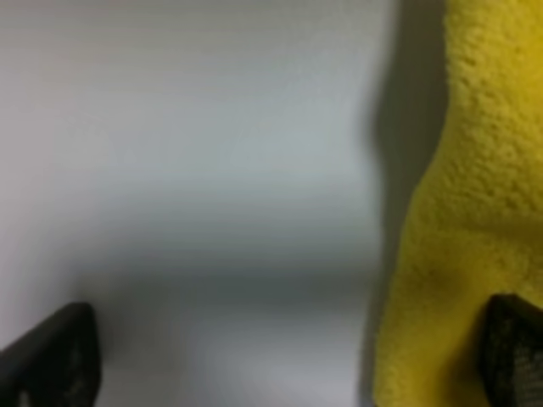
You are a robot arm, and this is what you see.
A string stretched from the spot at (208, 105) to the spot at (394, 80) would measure 38 millimetres.
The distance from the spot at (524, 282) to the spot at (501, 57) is 47 millimetres.
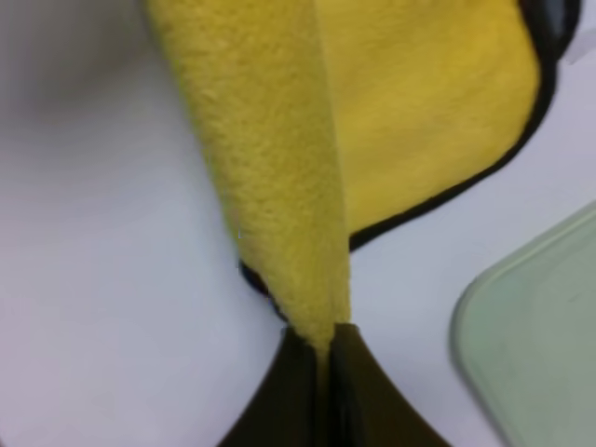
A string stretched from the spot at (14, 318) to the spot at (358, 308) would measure 144 millimetres.
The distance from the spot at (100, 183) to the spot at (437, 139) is 134 millimetres.
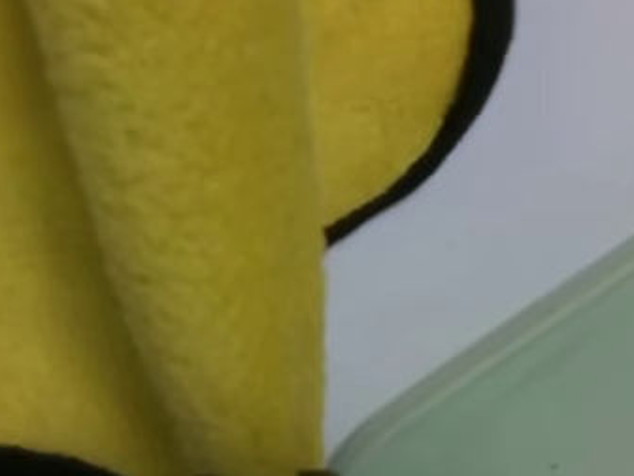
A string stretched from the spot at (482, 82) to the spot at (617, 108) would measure 47 millimetres.
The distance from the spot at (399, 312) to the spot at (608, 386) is 57 millimetres.
